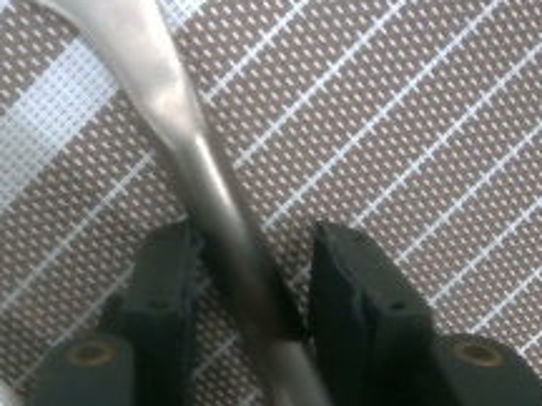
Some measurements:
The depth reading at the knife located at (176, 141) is nine centimetres.
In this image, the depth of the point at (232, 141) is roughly eleven centimetres.
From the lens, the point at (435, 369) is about seven centimetres away.
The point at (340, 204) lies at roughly eleven centimetres from the camera.
